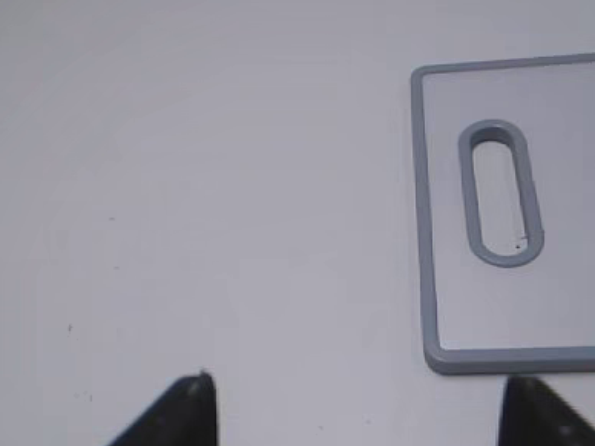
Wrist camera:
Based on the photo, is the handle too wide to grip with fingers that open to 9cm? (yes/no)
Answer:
no
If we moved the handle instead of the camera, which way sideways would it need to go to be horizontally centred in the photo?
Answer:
left
